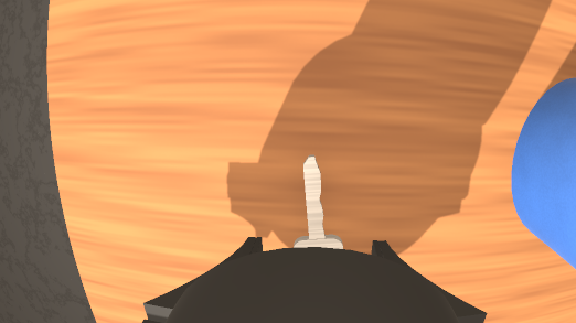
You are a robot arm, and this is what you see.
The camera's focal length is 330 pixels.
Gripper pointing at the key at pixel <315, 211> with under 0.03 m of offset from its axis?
yes
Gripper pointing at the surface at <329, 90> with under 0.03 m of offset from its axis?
no
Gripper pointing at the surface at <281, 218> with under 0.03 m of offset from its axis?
yes
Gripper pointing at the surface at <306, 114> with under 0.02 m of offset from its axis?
no
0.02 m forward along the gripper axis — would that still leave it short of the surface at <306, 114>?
no
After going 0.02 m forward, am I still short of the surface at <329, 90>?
no
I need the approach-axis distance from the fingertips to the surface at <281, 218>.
0.007 m
